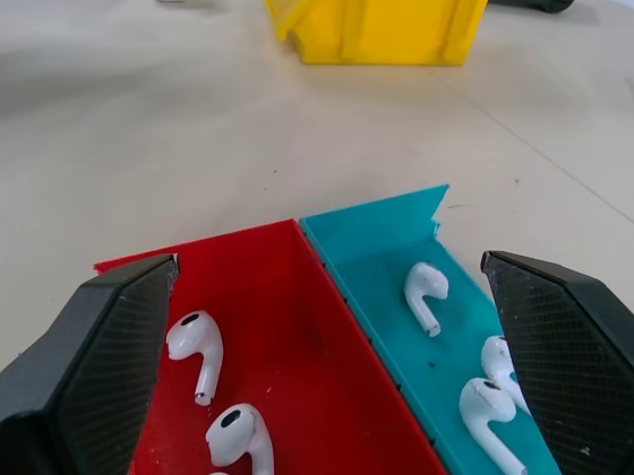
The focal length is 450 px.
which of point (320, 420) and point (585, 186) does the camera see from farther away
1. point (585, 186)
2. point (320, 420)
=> 1
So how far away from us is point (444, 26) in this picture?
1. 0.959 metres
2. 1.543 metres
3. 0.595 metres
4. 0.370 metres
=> 4
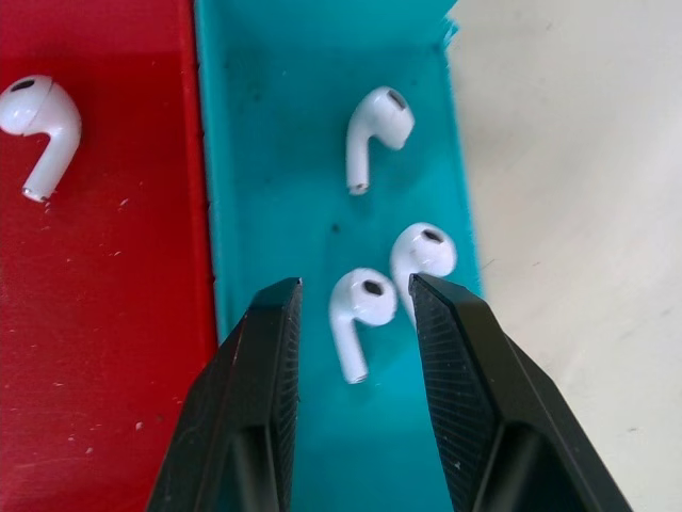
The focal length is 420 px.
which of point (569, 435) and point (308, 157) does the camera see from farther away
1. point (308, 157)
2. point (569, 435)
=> 1
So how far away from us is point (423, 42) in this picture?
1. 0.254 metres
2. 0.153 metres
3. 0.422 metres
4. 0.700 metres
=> 2
